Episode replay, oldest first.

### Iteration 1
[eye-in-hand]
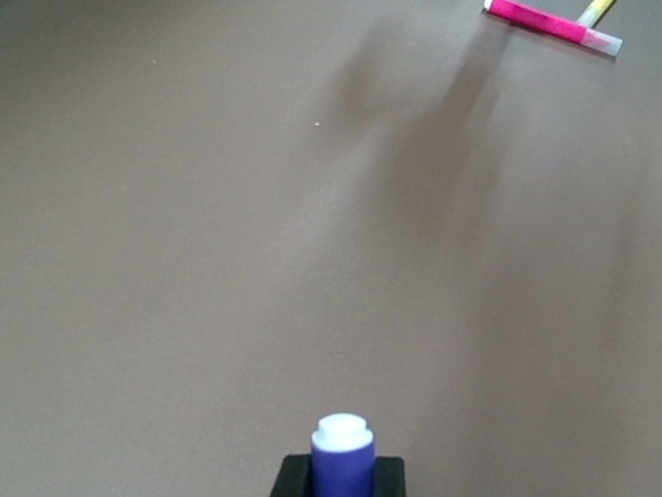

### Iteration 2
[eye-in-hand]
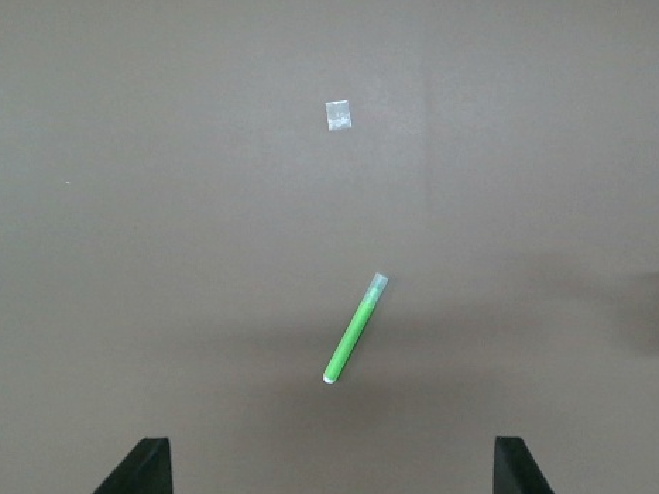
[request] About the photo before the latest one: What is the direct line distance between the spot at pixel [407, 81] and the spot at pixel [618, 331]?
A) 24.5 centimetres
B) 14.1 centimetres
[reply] A
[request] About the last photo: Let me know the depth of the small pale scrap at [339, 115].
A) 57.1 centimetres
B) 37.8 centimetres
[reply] A
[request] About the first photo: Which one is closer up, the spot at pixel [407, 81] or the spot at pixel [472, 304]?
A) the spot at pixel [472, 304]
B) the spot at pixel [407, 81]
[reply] A
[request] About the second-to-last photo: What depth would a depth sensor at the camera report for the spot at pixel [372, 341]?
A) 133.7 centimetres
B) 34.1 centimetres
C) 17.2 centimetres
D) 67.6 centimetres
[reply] B
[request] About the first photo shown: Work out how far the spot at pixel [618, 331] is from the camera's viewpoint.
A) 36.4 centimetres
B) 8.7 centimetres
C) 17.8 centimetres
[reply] A
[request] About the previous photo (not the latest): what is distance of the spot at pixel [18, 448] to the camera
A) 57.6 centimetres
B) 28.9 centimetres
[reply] B
